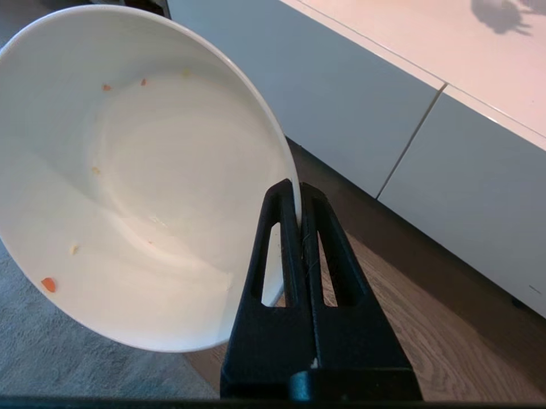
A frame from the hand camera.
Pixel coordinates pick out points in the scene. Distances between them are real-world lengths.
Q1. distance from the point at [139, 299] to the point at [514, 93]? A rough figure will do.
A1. Close to 54 cm.

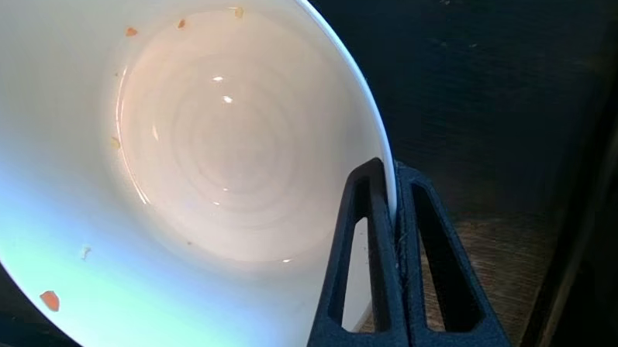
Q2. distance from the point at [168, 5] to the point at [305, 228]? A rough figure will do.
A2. Close to 8 cm.

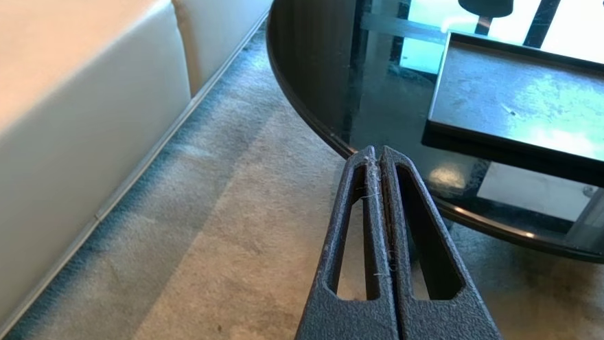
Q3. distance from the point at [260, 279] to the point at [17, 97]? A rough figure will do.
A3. Close to 52 cm.

